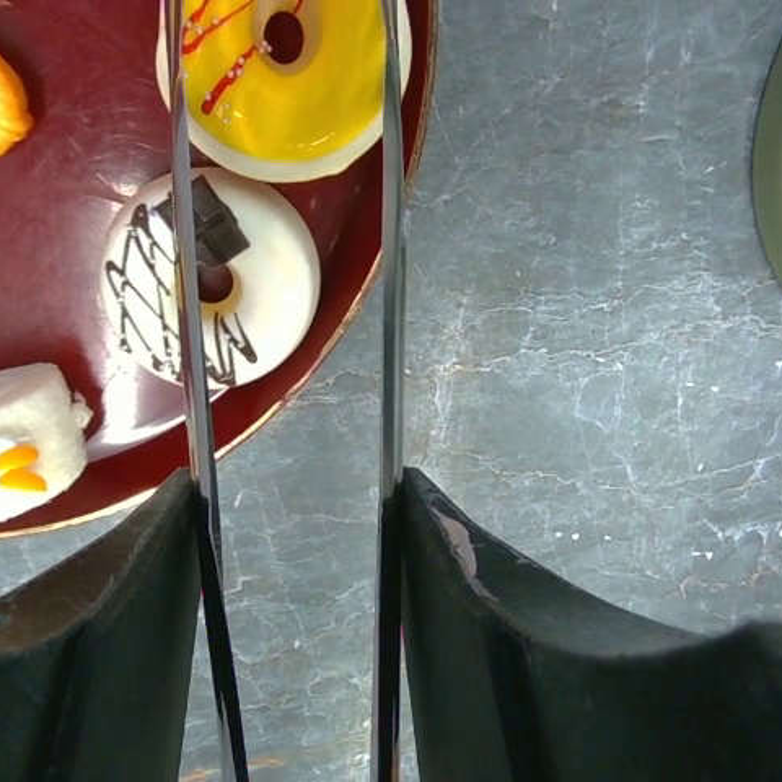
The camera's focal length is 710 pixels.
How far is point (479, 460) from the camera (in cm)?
26.8
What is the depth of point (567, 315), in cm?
25.0
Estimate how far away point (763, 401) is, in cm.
26.8
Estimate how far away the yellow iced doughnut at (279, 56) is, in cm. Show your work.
True span ≈ 4.8 cm
Opposite edges: (186, 91), (382, 91)
Span in pixels = 382 − 186 = 196 px
Depth = focal length × true span ÷ span in pixels = 710 × 4.8 ÷ 196 = 17.4 cm
